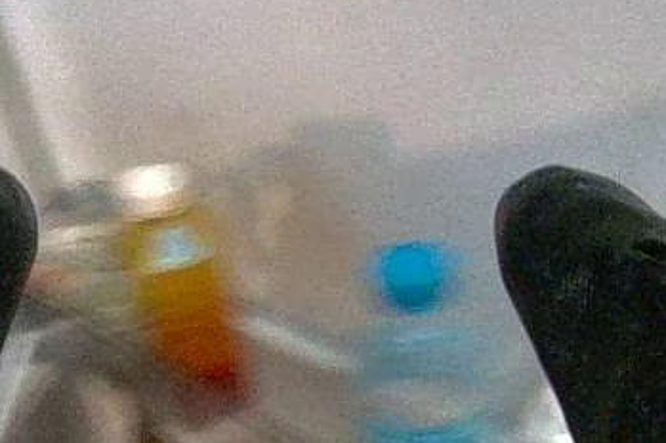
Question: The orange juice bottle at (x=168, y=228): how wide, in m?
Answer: 0.049 meters.

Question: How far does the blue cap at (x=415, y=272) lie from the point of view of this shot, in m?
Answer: 0.318 meters.

